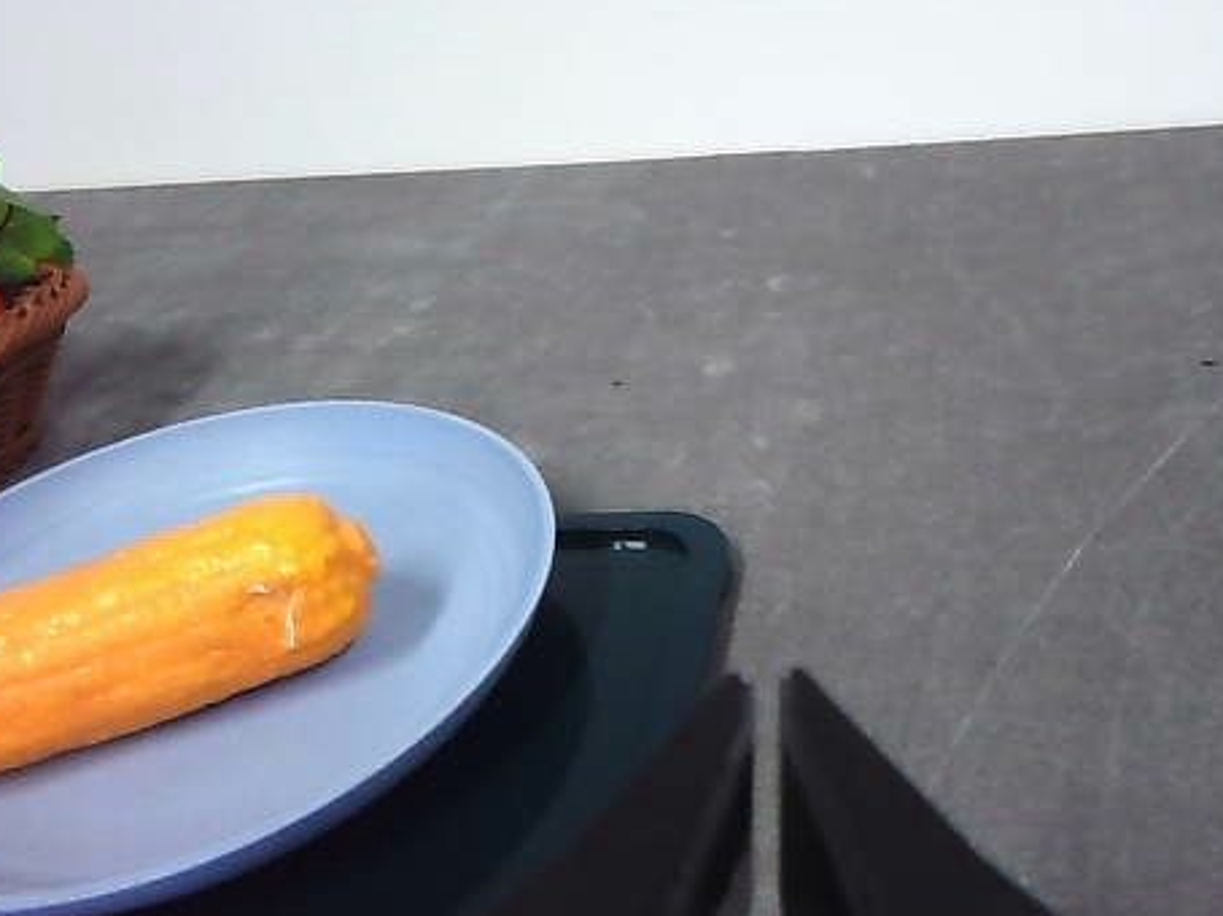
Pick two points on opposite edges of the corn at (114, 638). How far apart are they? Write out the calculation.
Real size ≈ 4.3 cm
Edges: (87, 564), (147, 728)
Apparent size = √((147 − 87)² + (728 − 564)²) = 175 px
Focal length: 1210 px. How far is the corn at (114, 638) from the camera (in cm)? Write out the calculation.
Distance from the camera = focal length × real size ÷ apparent size = 1210 × 4.3 ÷ 175 = 29.7 cm
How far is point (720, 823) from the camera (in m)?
0.09
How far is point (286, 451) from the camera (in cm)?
40.2
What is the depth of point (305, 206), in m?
0.70
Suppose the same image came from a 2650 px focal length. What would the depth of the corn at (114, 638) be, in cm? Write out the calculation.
Distance from the camera = focal length × real size ÷ apparent size = 2650 × 4.3 ÷ 175 = 65.1 cm
